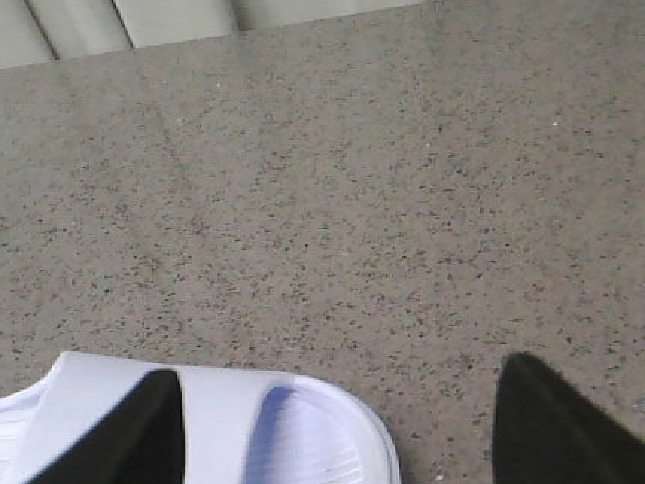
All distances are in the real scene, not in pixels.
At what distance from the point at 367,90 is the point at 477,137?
0.334ft

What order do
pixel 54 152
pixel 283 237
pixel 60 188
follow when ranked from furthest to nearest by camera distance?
pixel 54 152
pixel 60 188
pixel 283 237

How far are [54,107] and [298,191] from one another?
0.860ft

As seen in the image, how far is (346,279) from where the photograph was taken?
1.171ft

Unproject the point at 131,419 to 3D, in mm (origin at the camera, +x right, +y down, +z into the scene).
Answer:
(-25, 23, 96)

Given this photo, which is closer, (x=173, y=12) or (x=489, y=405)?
(x=489, y=405)

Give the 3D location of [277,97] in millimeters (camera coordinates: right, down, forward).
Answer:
(-32, -102, 512)

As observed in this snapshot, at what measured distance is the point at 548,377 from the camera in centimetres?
10.4

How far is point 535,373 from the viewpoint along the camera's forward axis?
10.5cm

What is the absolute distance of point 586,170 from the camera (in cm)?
37.8

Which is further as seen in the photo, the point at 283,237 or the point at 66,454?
the point at 283,237

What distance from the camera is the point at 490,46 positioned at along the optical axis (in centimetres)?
49.8

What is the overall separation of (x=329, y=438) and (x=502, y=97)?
0.866 ft

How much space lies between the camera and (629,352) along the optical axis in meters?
0.289

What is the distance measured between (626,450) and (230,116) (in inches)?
17.58

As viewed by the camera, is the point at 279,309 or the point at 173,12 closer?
the point at 279,309

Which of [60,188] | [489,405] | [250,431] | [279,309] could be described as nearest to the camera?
[250,431]

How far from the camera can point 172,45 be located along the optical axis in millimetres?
621

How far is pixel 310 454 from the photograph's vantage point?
10.55 inches

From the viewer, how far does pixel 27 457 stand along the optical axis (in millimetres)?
239

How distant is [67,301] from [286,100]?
8.05 inches

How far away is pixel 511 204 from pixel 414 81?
0.150m

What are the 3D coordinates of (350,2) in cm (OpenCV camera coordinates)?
(2.3, -19.5, 58.8)
